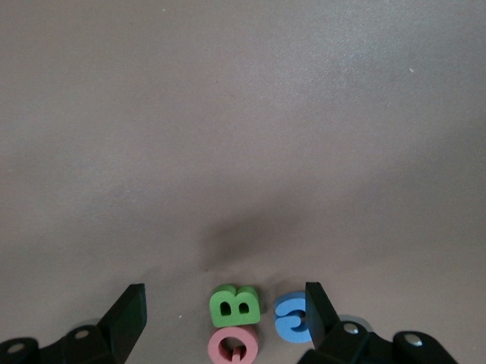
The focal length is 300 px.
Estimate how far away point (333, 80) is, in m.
0.172
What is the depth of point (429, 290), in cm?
18.7
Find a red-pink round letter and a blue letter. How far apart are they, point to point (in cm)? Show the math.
Red-pink round letter: at (233, 346), depth ≈ 20.1 cm
Blue letter: at (290, 319), depth ≈ 18.8 cm
Gap across the image ≈ 4.5 cm
Depth gap = 20.1 − 18.8 = 1.3 cm
Straight-line distance = √(gap across the image² + depth gap²) = √(4.5² + 1.3²) = 4.7 cm
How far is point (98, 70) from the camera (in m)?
0.178
